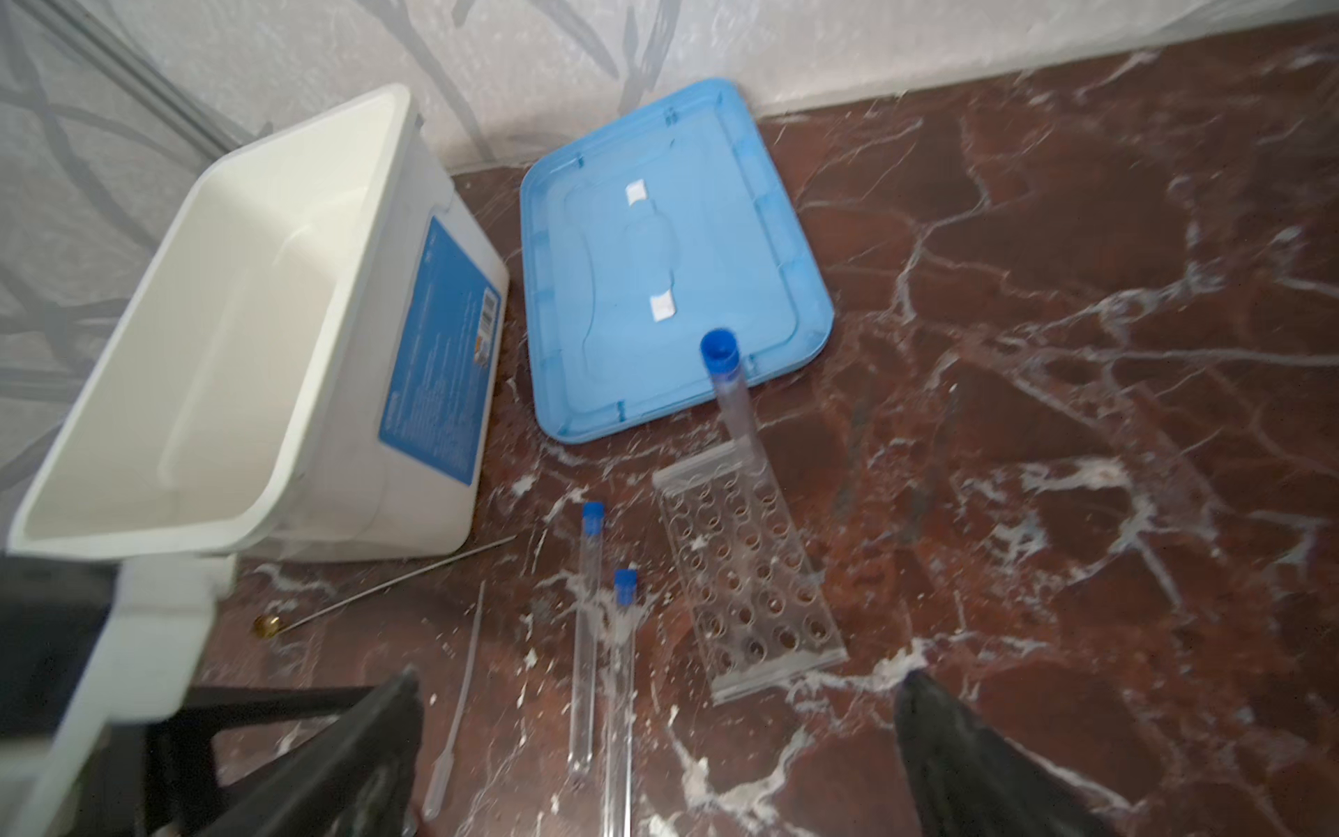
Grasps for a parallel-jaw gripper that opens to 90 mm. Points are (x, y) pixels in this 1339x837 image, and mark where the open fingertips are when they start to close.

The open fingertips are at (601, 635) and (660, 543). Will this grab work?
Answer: Yes

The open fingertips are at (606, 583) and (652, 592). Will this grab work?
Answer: Yes

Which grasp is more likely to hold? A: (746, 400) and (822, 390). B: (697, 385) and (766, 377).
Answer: B

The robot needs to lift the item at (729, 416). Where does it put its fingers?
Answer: [[695, 409], [748, 349]]

